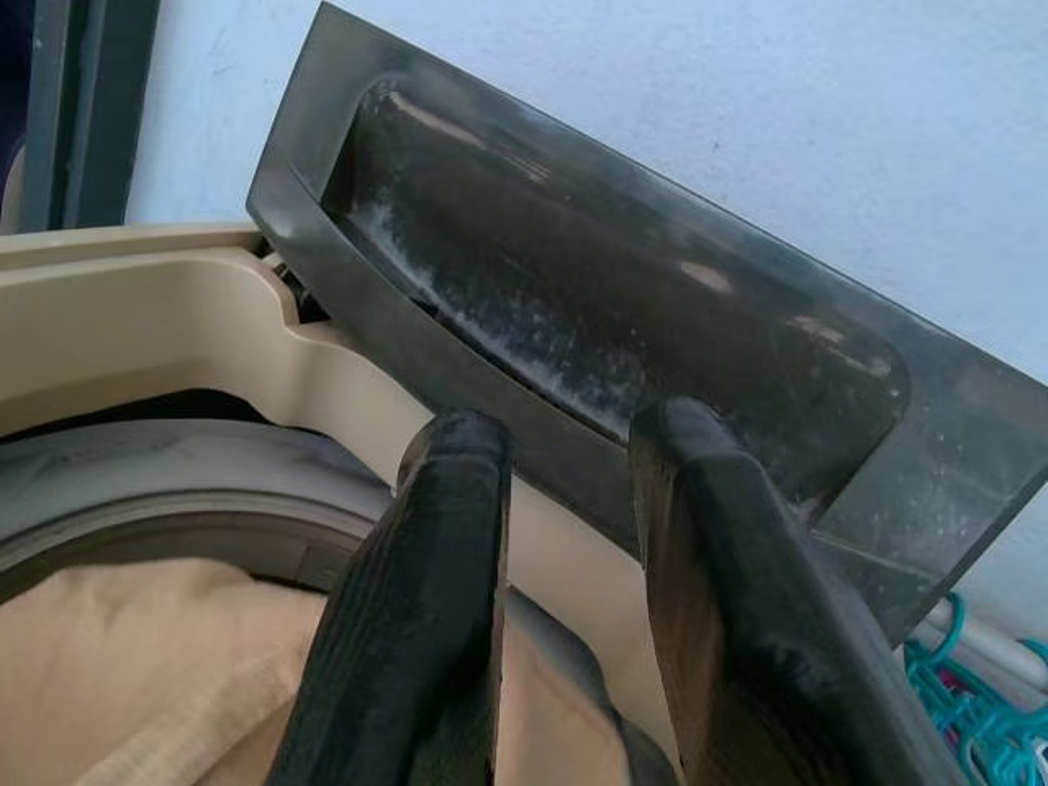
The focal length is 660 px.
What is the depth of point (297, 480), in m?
0.42
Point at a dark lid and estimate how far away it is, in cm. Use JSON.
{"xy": [533, 279], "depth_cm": 35.3}
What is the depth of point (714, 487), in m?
0.07
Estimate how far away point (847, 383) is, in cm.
28.9
